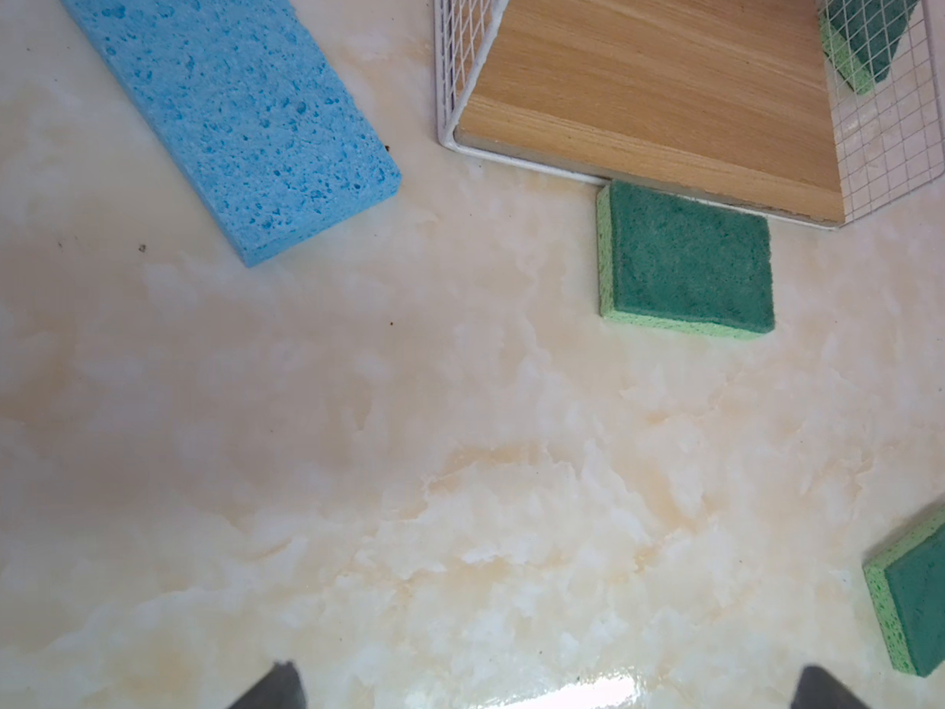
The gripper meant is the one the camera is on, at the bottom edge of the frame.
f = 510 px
You're trying to reach the green sponge at pixel x=681, y=252. Move left or right? Right.
Relative to where the hand is now, is the blue sponge at pixel x=184, y=14 left or right? Left.
how far do the fingers have to go forward to get to the green sponge at pixel x=681, y=252
Measure in inches. ~9.2 inches.
